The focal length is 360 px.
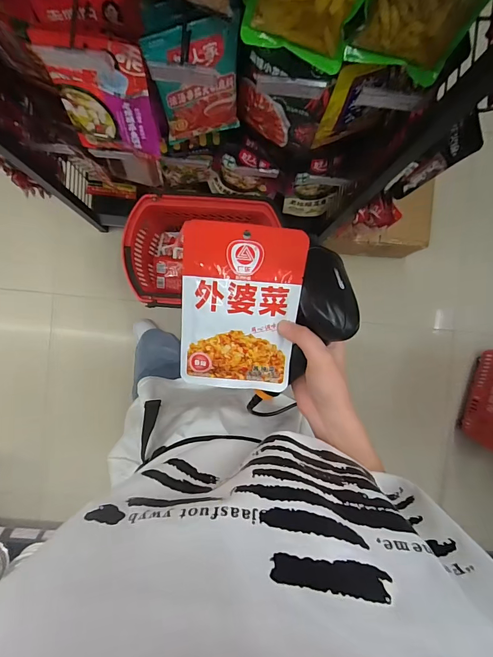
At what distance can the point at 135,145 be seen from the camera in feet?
2.46

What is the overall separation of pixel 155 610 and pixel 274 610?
2.52 inches

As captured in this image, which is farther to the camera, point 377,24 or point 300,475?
point 377,24

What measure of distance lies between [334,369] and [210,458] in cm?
14.9

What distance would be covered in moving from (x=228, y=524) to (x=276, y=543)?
1.33 inches

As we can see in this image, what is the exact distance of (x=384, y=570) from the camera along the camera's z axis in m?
0.23

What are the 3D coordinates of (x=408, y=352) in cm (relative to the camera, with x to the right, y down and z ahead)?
(78.9, 12.0, 177.5)

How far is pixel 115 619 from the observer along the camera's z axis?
18.1cm

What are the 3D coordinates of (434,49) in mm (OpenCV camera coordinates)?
(255, -380, 510)

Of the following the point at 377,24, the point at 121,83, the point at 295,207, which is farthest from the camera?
the point at 295,207

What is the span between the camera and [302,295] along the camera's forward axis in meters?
0.35

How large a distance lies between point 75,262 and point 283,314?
1334 mm

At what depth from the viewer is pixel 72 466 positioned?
1.32 m

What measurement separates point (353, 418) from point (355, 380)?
5.777 ft

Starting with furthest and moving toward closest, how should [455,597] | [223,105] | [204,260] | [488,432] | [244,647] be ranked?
1. [488,432]
2. [223,105]
3. [204,260]
4. [455,597]
5. [244,647]

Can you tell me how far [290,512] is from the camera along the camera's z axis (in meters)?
0.25

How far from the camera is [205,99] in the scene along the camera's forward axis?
709 mm

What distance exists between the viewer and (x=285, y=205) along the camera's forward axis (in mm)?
1093

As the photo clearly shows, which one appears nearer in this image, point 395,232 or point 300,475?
point 300,475

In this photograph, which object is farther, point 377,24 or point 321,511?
point 377,24

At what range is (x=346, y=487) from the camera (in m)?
0.30

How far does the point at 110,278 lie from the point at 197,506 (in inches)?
51.28

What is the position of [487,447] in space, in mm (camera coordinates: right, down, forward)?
(860, 426, 1300)
